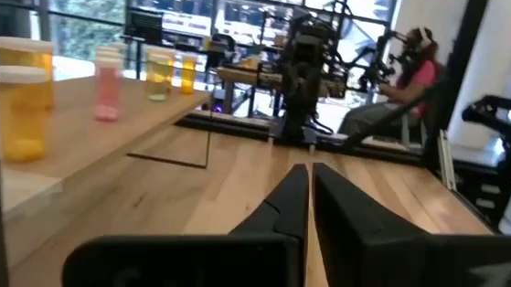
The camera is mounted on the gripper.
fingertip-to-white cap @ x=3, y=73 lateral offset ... left 18.4 cm
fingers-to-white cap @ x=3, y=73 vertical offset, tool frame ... up 2.3 cm
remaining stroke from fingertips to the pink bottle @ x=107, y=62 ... 19.1 cm
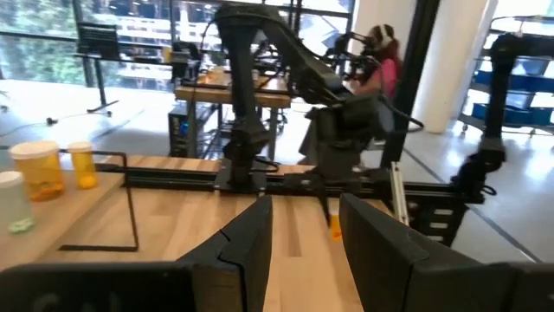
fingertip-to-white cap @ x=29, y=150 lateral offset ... left 30.5 cm
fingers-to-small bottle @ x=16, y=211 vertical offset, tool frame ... down 9.2 cm
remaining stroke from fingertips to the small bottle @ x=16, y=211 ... 15.0 cm
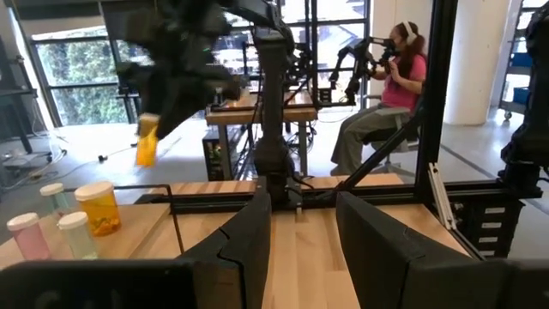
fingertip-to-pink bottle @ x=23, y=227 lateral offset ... left 29.6 cm
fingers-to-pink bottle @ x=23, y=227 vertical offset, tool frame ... down 12.4 cm
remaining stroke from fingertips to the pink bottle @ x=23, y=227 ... 16.6 cm
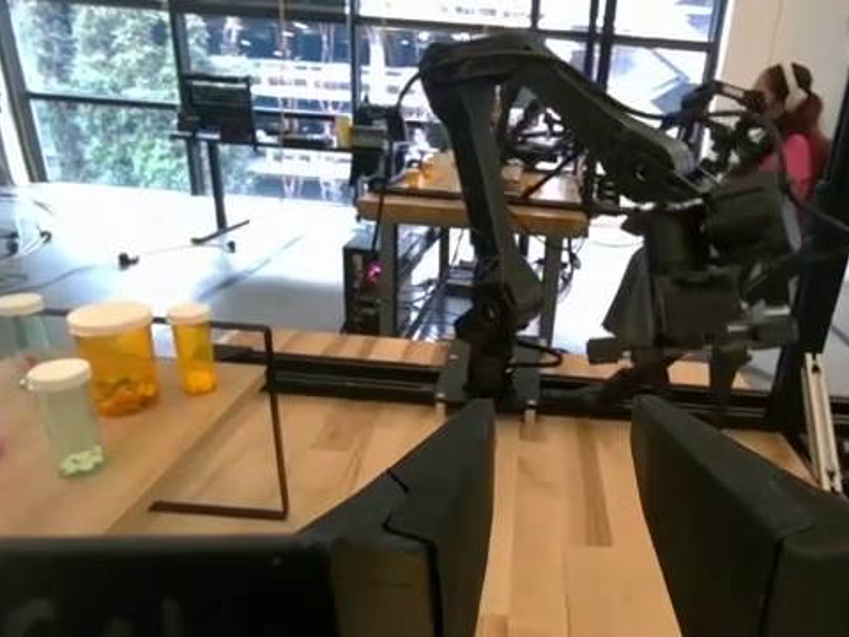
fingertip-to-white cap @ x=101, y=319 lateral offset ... left 26.7 cm
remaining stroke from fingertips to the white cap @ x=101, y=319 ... 23.7 cm
